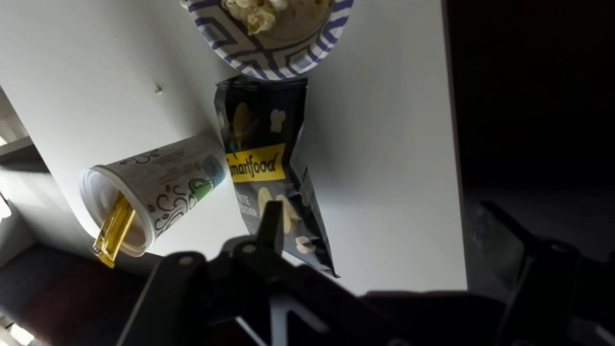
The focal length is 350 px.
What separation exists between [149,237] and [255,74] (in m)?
0.166

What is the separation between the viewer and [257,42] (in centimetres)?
26.7

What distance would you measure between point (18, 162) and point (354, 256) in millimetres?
1878

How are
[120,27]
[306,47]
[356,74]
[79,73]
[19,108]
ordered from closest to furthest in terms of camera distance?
[306,47] → [356,74] → [120,27] → [79,73] → [19,108]

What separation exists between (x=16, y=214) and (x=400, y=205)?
2365mm

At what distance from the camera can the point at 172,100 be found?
38.9cm

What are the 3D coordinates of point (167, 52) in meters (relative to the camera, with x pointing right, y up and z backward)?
(-0.145, 0.125, -0.359)

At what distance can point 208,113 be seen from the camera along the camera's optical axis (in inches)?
14.47

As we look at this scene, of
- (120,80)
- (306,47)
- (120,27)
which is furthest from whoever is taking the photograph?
(120,80)

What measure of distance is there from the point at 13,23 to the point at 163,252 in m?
0.395

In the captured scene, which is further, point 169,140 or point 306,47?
point 169,140

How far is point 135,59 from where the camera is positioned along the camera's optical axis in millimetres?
393

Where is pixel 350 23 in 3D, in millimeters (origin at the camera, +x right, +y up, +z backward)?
(28, 106, -246)

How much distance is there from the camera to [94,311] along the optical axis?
1.310m

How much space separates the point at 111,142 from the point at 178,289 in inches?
19.34

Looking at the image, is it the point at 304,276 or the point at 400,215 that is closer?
the point at 304,276

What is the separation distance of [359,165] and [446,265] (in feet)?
0.358

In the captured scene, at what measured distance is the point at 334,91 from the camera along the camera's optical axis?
27.7cm

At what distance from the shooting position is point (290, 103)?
0.256 m

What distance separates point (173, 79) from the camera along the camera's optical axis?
1.226 ft

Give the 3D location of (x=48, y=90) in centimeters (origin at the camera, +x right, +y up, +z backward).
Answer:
(-40.3, 13.0, -54.3)

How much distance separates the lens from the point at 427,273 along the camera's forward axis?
305 mm
